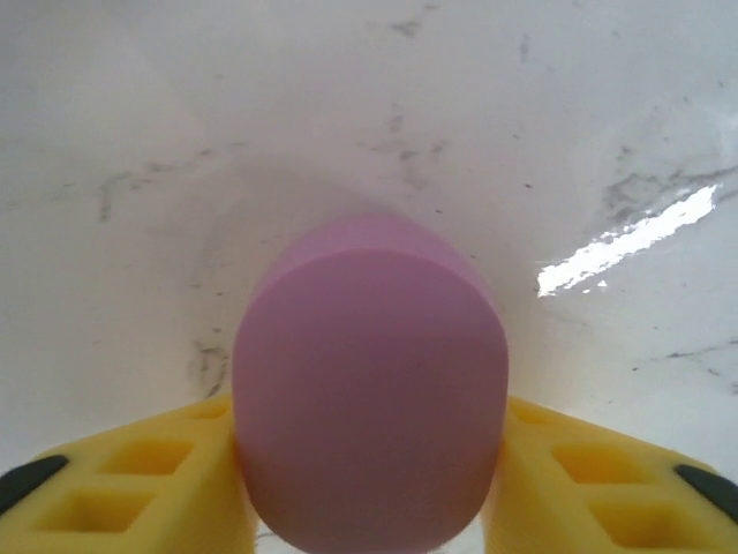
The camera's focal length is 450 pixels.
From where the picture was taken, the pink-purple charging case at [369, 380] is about 0.063 m away.
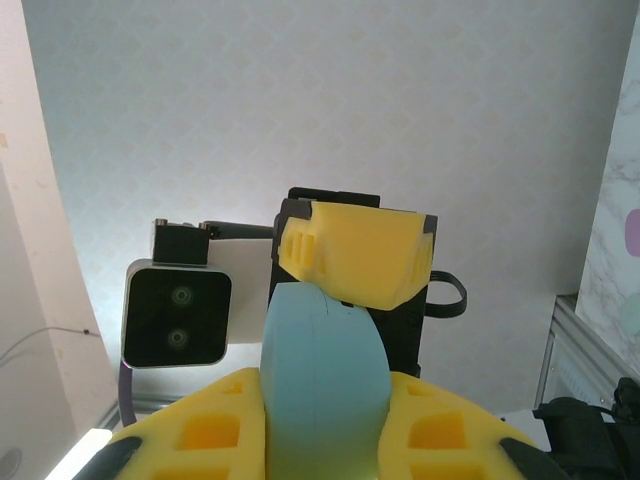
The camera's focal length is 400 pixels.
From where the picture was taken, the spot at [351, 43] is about 0.618 m away.
